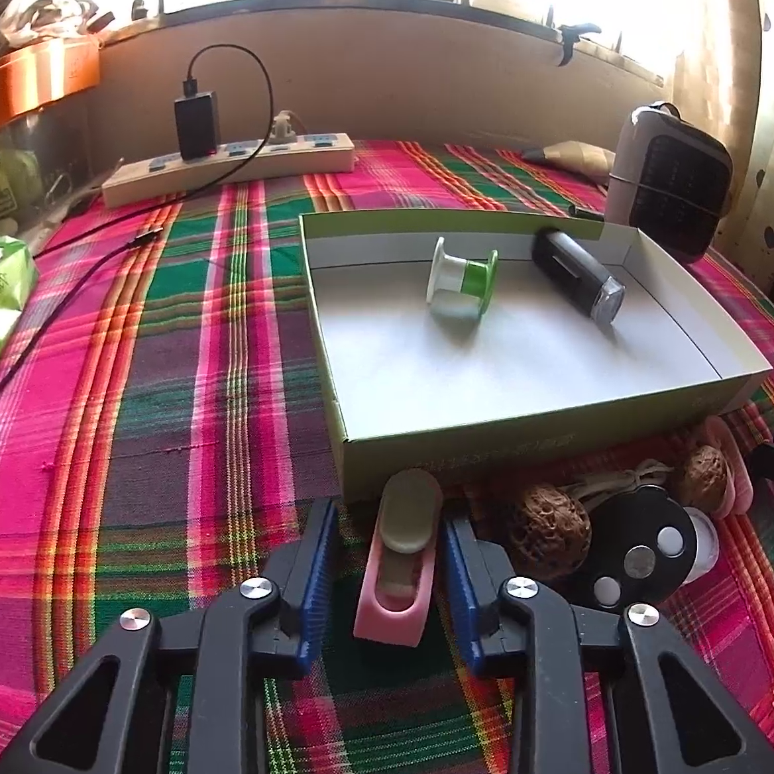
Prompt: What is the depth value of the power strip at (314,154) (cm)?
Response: 32.5

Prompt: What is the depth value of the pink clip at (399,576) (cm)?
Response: 9.9

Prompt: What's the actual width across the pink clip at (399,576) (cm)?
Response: 1.7

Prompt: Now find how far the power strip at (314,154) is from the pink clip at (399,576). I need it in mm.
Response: 365

